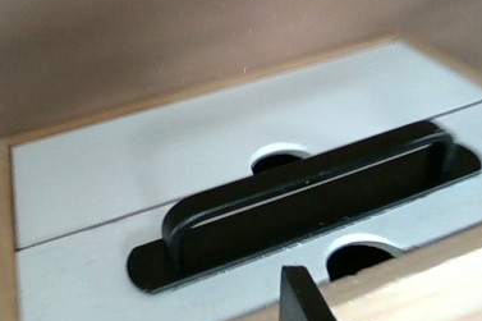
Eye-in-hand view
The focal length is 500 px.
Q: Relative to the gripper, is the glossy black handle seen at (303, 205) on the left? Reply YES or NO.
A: NO
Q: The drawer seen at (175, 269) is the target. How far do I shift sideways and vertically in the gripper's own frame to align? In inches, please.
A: right: 0.6 in and down: 1.3 in
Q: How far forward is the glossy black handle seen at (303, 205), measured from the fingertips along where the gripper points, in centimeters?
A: 8.7 cm
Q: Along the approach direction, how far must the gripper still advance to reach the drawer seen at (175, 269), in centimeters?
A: 7.3 cm
